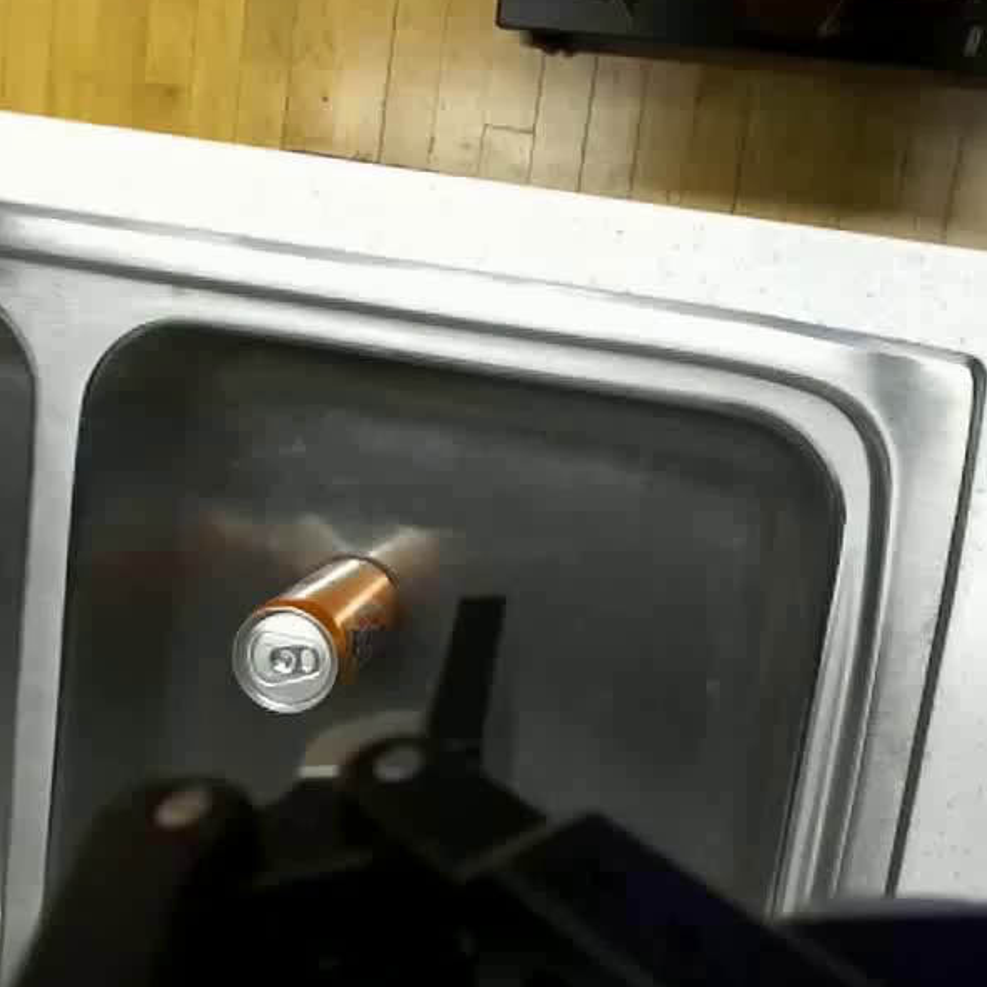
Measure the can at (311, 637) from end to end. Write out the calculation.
Real size ~ 10.5 cm
Edges: (244, 690), (390, 576)
Size in pixels = sqrt((390 - 244)**2 + (690 - 576)**2) = 185 px
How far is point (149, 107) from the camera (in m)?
1.434
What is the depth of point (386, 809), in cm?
10.9
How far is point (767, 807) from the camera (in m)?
0.590
